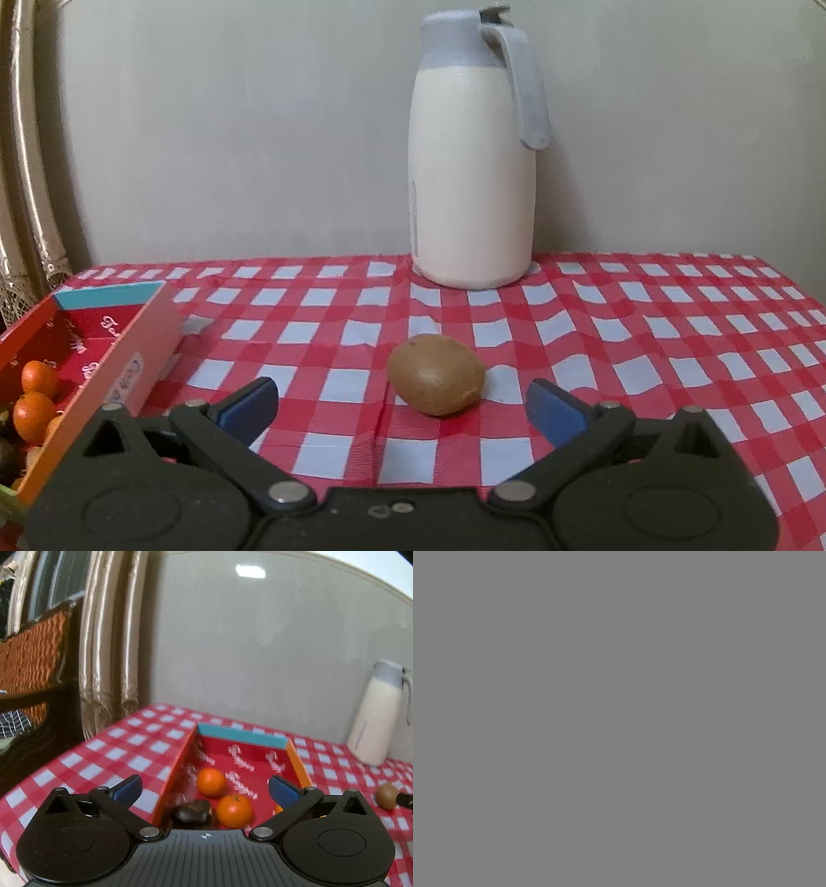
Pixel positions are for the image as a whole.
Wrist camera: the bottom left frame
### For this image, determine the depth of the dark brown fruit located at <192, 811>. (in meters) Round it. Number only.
0.18

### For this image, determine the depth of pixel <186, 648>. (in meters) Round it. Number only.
0.54

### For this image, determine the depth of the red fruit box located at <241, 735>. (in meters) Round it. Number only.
0.32

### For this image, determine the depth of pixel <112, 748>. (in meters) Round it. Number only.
0.32

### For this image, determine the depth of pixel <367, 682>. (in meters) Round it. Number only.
0.39

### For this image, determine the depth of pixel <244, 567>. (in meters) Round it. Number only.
0.39

